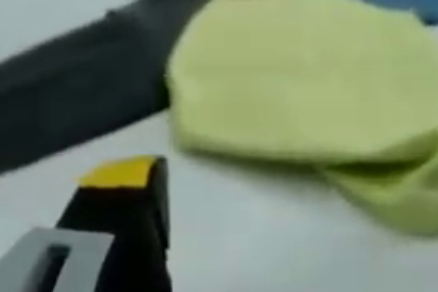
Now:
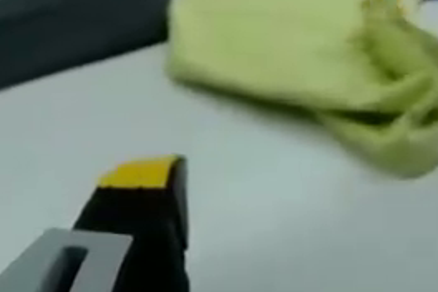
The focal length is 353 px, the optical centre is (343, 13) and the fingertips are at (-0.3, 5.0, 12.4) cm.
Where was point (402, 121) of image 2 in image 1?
[414, 177]
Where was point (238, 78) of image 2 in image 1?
[244, 141]
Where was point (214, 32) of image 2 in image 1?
[215, 91]
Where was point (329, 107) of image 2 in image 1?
[337, 161]
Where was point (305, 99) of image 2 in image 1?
[312, 154]
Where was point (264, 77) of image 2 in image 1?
[270, 136]
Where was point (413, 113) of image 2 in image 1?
[428, 169]
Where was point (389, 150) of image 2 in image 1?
[403, 208]
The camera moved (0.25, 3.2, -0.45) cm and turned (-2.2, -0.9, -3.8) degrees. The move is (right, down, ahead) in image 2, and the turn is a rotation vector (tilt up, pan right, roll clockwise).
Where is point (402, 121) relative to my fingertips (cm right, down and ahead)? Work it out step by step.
In image 1: (414, 177)
Lens distortion: too large to triangulate
Depth by eye ~ 21.7 cm
Right of the camera ~ 3.8 cm
Down from the camera ~ 6.9 cm
From the fingertips = (right, down, depth) - fingertips = (3.8, 6.9, 21.7) - (-0.3, 5.0, 12.4) = (4.1, 1.9, 9.3) cm
Would the fingertips close on that exact spot? no
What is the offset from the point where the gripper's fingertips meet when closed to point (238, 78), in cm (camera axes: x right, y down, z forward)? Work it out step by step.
In image 1: (244, 141)
Lens distortion: too large to triangulate
Depth by eye ~ 23.0 cm
Right of the camera ~ -7.2 cm
Down from the camera ~ 4.4 cm
From the fingertips = (right, down, depth) - fingertips = (-7.2, 4.4, 23.0) - (-0.3, 5.0, 12.4) = (-6.9, -0.6, 10.6) cm
Would the fingertips close on that exact spot? no
